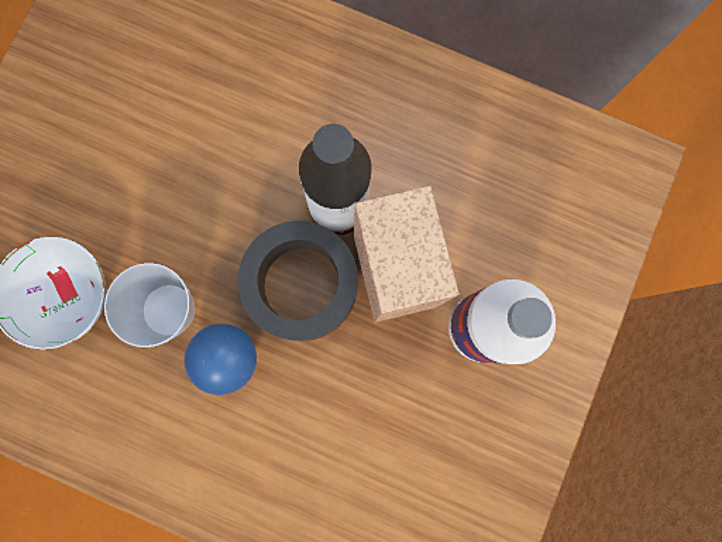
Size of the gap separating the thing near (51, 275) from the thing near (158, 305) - 1.2 cm
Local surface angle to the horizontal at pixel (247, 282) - 0°
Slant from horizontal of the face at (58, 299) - 0°
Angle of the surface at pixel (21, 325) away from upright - 30°
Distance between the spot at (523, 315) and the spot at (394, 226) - 12.1 cm
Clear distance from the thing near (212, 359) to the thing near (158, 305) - 1.1 cm
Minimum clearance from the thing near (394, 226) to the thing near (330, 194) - 0.5 cm
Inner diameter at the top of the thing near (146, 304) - 7.3 cm
